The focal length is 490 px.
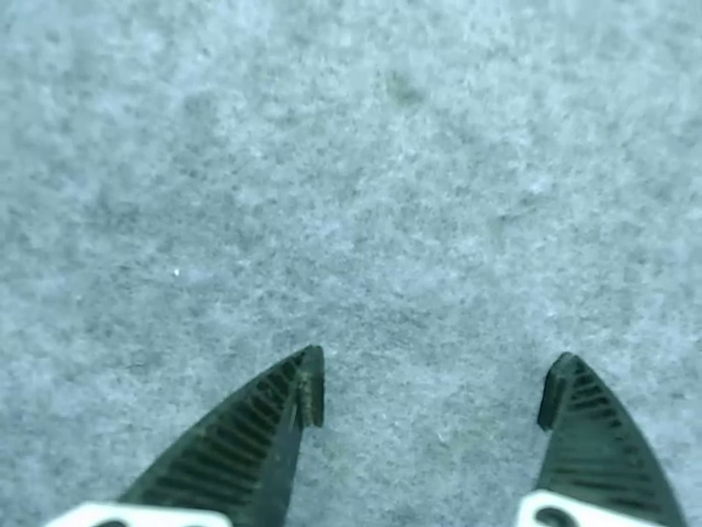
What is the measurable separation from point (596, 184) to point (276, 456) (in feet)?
0.323

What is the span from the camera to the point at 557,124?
0.122 metres

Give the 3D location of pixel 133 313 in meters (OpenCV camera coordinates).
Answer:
(-0.057, 0.012, 0.123)

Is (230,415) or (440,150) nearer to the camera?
(230,415)

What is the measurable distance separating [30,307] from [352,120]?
0.301 feet

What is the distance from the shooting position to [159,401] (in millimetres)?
126

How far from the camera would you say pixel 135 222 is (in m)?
0.121

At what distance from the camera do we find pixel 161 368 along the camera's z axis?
0.411ft

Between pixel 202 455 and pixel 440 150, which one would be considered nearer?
pixel 202 455

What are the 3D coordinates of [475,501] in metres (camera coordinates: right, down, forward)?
(0.030, 0.063, 0.133)

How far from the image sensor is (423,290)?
125 mm

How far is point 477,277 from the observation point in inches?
4.95

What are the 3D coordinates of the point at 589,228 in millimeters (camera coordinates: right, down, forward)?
(58, -9, 126)

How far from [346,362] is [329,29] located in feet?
0.268

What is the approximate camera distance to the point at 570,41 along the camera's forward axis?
0.396 ft

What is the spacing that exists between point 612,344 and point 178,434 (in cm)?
11.5

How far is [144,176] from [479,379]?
98mm

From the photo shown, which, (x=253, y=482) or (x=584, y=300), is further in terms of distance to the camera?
(x=584, y=300)

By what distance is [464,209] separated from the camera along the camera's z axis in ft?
0.406

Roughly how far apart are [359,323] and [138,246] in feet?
0.188

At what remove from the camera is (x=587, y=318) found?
0.422 ft
